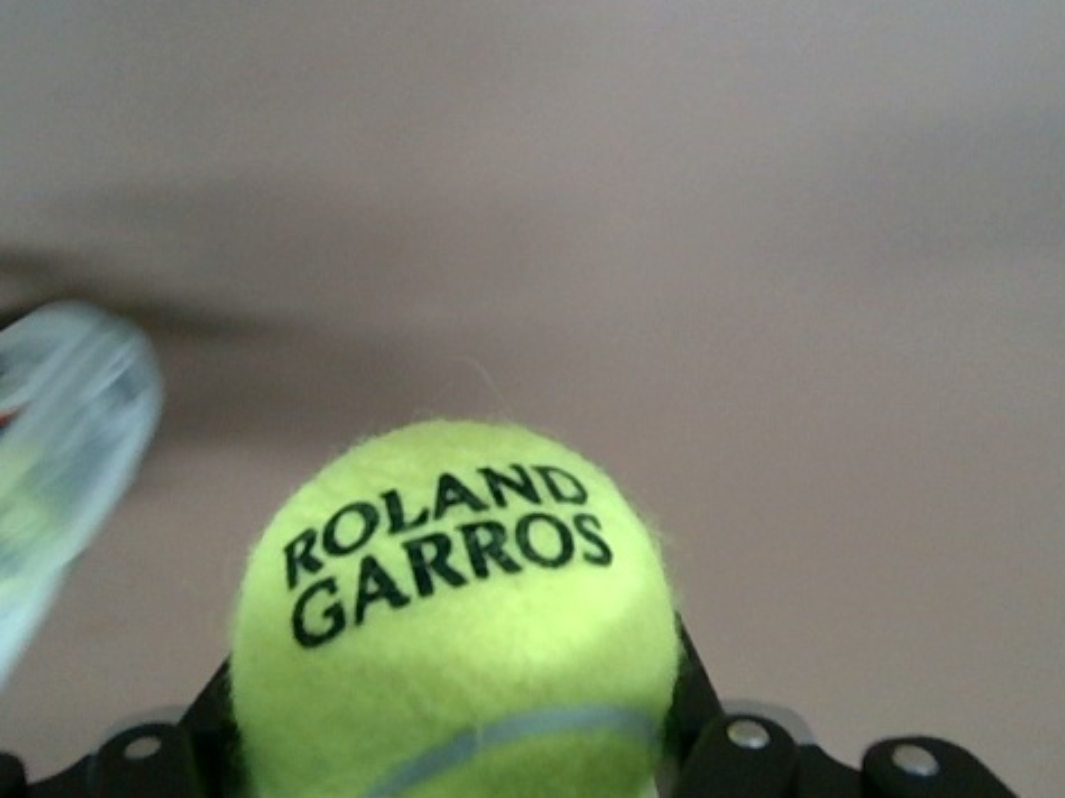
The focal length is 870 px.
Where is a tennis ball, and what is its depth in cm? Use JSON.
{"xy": [458, 637], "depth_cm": 10.6}
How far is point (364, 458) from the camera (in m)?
0.129
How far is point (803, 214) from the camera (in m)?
0.361
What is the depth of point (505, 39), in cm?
32.4
